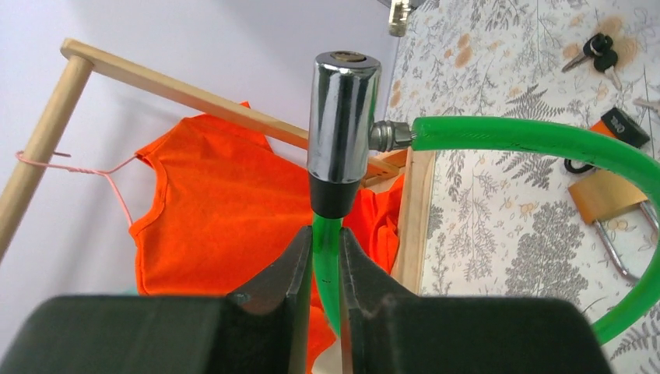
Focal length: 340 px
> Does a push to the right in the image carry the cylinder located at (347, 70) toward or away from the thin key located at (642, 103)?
toward
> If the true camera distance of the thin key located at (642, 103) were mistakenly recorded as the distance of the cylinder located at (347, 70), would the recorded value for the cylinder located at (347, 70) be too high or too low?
too high
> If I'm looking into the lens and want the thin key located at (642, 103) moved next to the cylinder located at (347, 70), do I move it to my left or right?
right
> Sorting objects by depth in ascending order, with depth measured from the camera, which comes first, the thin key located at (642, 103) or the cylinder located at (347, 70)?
the cylinder
